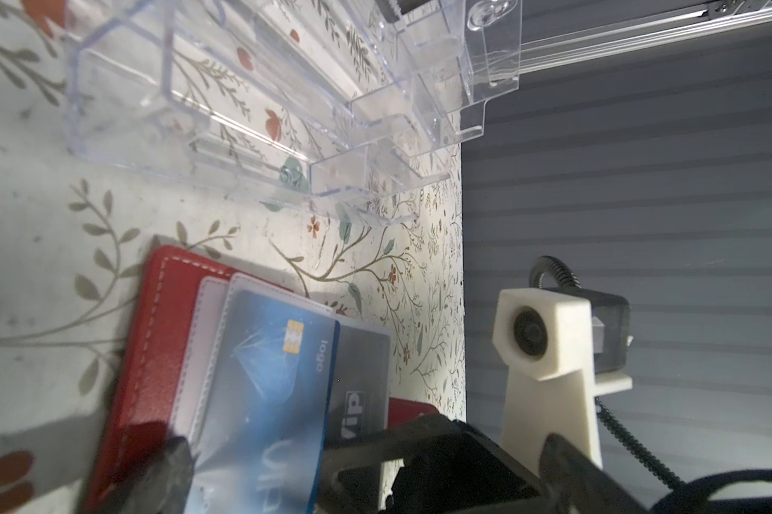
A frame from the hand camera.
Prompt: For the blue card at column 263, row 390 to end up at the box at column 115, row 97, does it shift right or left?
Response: Left

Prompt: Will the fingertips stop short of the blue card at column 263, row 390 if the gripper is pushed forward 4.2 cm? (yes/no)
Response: No

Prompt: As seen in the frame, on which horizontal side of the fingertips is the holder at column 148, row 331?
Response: Left

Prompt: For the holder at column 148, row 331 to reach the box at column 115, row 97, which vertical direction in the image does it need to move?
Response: Up

